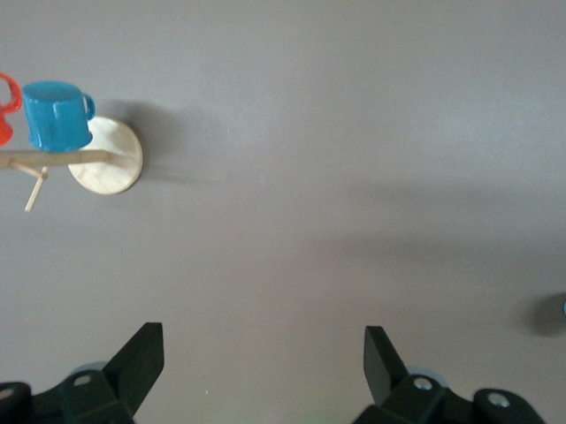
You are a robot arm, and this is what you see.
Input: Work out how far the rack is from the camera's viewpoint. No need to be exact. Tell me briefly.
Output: Close to 56 centimetres.
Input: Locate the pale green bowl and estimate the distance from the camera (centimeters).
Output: I can't spot any pale green bowl.
